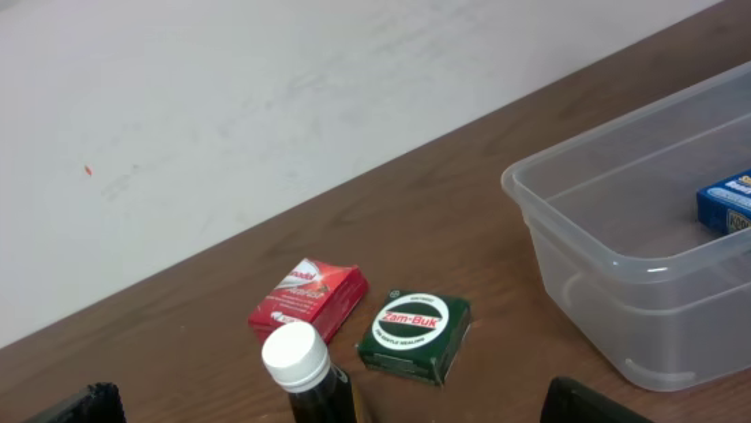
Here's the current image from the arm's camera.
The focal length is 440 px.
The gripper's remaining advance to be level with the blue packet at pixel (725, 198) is 196 millimeters.
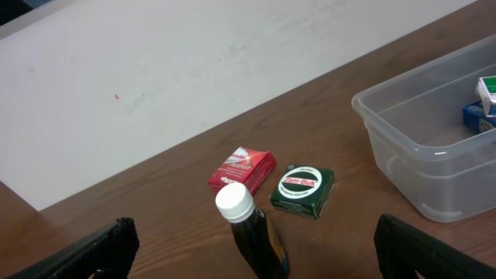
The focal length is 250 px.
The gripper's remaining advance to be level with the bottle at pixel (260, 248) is 88 millimeters.
